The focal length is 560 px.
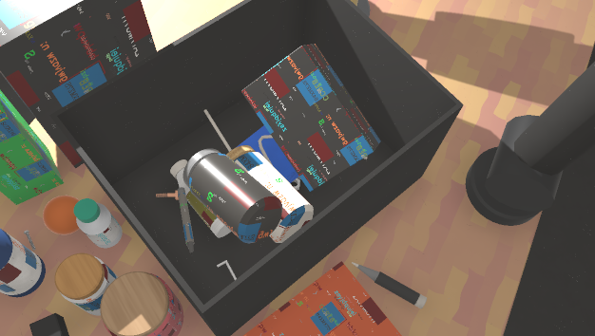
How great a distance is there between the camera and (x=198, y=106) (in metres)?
0.859

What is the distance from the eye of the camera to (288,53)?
3.038 feet

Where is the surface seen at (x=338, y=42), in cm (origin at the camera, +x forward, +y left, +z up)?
(83.5, -6.3, 19.0)

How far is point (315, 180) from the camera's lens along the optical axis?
0.728 meters

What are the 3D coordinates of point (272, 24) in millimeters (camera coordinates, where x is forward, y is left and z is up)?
(826, 37, 214)

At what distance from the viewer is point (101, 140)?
0.756 meters

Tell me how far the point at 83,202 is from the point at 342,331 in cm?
39.1

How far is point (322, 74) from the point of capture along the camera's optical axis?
69.4cm

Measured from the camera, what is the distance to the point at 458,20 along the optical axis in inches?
40.54

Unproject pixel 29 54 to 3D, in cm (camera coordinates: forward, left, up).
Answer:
(65.0, 30.6, 13.0)

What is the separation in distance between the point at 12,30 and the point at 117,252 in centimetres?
34.1

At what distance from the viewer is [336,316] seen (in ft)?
2.561

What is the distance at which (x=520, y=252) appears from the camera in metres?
0.840

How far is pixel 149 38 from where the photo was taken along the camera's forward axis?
77.2cm
